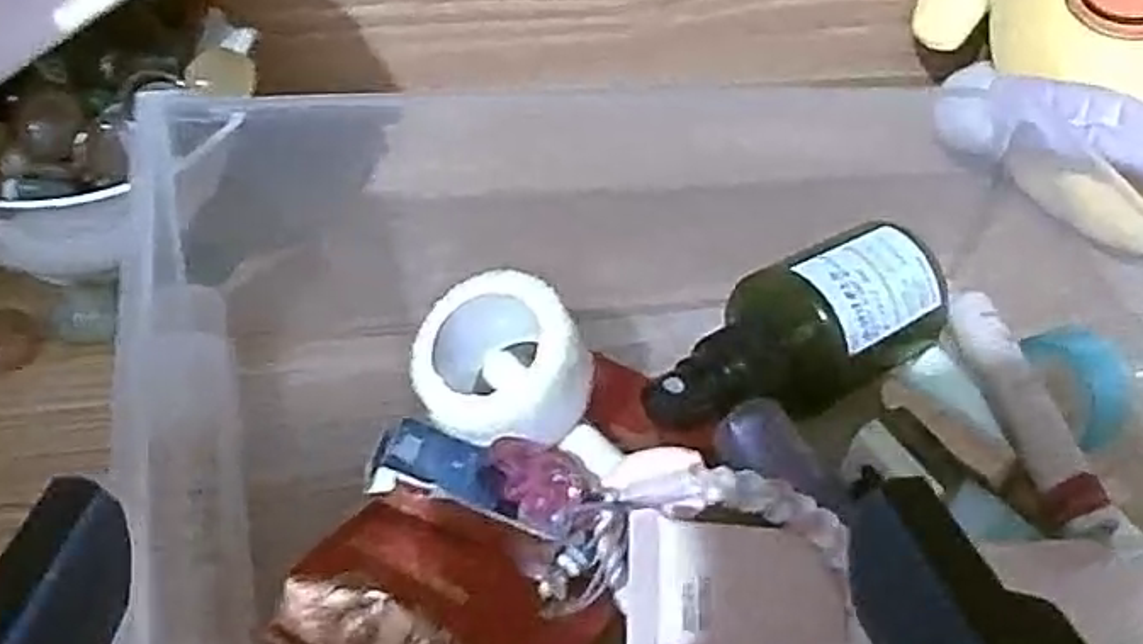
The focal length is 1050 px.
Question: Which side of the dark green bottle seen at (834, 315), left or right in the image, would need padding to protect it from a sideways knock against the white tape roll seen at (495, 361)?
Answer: left

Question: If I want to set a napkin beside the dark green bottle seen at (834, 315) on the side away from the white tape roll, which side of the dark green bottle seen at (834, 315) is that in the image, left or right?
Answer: right

